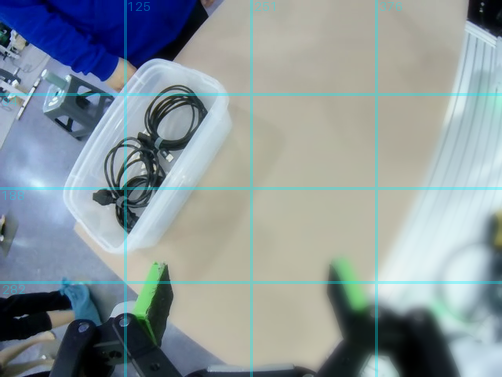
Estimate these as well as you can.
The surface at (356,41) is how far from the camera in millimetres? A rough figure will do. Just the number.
517
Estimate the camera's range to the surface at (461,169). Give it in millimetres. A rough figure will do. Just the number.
539
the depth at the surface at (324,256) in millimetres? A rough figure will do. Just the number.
446
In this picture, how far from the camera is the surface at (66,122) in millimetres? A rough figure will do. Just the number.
1890
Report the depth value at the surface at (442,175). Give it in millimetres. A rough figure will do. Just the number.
547
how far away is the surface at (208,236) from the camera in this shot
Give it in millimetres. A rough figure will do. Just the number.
501
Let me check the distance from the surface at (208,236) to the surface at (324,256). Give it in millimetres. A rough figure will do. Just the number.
206
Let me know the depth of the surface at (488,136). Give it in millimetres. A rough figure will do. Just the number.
531
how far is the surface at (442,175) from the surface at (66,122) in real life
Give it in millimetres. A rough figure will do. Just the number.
2394
